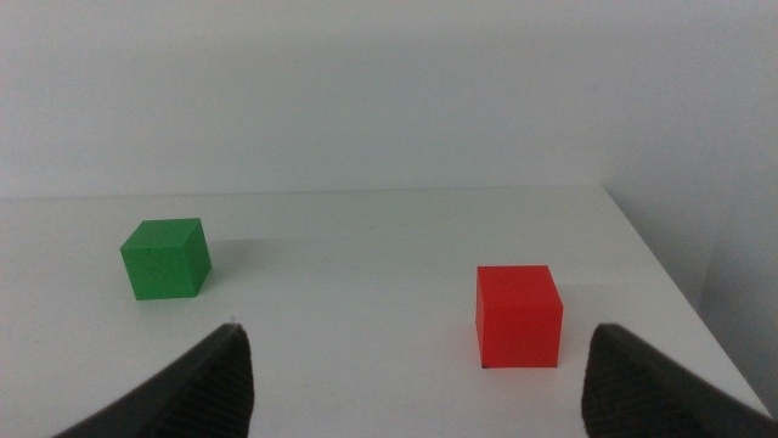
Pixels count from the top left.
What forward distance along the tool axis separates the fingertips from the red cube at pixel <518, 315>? 20.7 cm
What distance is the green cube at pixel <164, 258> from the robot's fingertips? 38.1 cm
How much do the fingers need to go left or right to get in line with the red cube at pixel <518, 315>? Right: 7.5 cm
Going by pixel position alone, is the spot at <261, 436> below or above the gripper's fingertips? Below
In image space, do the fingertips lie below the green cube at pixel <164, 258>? Yes
